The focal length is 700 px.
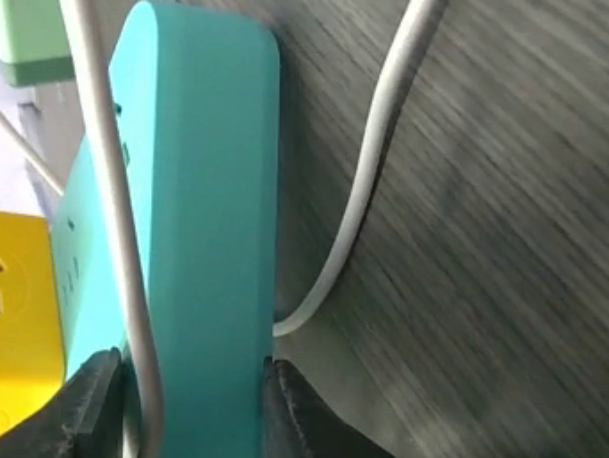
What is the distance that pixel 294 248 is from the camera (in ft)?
0.611

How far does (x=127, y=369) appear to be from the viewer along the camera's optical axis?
0.129 meters

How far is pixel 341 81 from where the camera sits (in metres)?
0.149

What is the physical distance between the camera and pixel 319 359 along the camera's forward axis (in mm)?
189

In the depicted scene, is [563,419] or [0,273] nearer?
[563,419]

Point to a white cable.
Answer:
(371,147)

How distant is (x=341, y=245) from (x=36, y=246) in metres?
0.092

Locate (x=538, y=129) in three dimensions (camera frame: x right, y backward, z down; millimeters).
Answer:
(34, -108, -14)

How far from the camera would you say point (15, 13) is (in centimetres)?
29.6

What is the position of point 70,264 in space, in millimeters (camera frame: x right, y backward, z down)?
(-62, -179, 9)

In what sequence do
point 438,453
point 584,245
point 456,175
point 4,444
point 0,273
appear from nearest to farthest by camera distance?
point 4,444, point 584,245, point 456,175, point 438,453, point 0,273

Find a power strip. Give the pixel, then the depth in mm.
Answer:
(191, 300), 136 mm

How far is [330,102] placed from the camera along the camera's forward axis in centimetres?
15.5

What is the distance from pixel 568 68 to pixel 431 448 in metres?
0.085

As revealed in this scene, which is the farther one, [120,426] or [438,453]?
[438,453]

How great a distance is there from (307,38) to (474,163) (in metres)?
0.056

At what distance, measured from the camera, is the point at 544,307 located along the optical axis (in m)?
0.114

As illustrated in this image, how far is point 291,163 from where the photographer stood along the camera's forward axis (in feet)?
0.583
